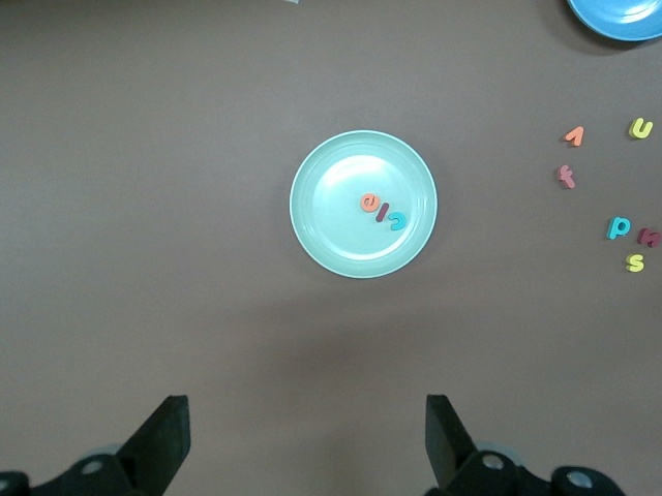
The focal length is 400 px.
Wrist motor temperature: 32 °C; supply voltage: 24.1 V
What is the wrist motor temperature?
The wrist motor temperature is 32 °C.

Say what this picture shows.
A pale teal plate holding a few small colorful characters sits on a grey-brown surface, with more loose letters off to the right and dark gripper fingers at the bottom.

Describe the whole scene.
The camera looks down on a plain grey-brown surface with a light teal plate near the middle, holding three small colored pieces. Six more colorful letter-like pieces are scattered on the right, and part of a blue dish shows in the top right corner. Two black gripper fingers reach in from the bottom edge.

How much farther away does point (335, 424) sit than point (178, 413)?
0.464 meters

Can you tell how far point (525, 130) is from the camera?
0.547 meters

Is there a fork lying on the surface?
No, there's no fork.

